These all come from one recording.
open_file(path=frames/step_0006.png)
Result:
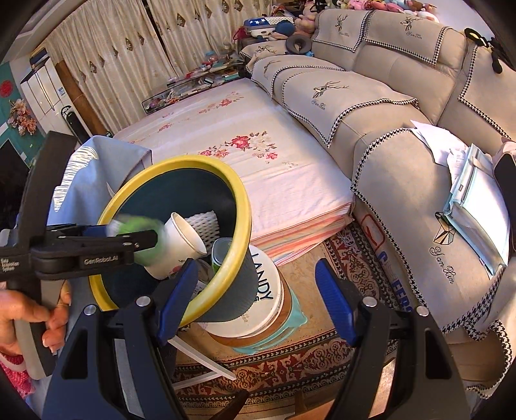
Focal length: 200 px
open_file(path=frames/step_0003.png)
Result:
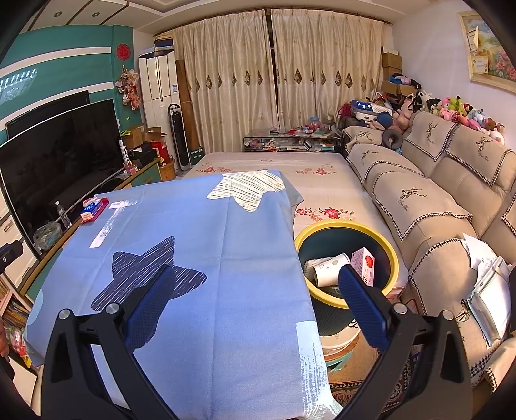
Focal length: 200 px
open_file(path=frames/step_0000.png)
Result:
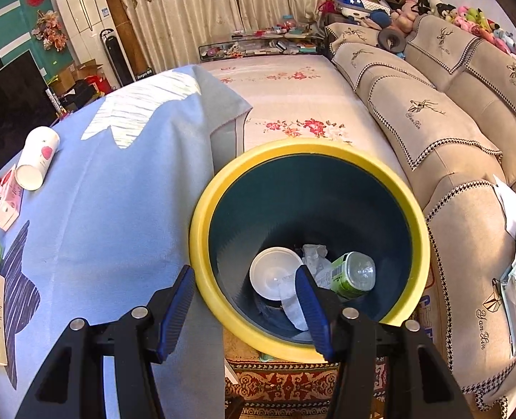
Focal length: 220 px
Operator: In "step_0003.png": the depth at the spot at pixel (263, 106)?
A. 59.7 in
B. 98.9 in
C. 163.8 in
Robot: B.
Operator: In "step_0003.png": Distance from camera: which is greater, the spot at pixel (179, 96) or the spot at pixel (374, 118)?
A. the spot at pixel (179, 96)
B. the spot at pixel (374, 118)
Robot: A.
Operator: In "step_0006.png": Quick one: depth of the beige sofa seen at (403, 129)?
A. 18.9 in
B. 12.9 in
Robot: A.
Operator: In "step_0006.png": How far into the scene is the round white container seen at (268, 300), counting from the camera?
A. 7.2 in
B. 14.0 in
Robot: B.
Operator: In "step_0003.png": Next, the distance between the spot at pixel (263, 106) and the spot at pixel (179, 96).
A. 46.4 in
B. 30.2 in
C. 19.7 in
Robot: A.
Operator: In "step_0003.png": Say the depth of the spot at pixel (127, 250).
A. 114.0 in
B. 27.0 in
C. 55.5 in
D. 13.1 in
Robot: D.
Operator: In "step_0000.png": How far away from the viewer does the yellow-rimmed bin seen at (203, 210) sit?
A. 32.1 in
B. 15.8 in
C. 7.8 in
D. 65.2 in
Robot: C.
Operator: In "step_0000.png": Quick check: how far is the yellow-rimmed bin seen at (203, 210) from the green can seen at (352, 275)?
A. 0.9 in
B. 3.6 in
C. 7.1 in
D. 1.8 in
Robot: C.
